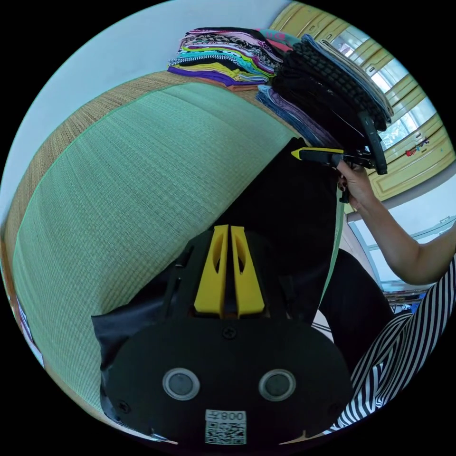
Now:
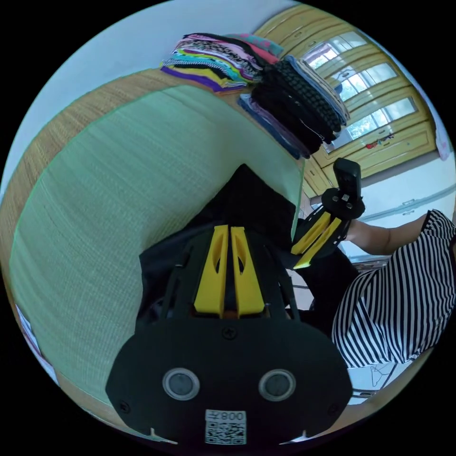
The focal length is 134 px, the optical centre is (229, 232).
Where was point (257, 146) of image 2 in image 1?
[282, 147]
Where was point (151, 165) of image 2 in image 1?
[124, 180]
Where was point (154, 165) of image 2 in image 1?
[126, 180]
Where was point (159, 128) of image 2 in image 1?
[146, 130]
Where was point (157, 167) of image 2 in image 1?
[129, 183]
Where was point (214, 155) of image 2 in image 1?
[215, 159]
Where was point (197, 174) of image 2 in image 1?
[183, 190]
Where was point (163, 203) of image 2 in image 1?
[129, 234]
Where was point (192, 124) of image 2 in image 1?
[189, 122]
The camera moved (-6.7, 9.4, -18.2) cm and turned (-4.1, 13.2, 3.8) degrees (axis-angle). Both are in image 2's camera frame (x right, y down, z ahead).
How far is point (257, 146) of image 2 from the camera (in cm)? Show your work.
Match in image 1: (282, 147)
Lens distortion: too large to triangulate
Depth by eye ≈ 63.3 cm
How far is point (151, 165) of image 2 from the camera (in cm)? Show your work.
Match in image 1: (124, 180)
Lens distortion: too large to triangulate
Depth by eye ≈ 36.2 cm
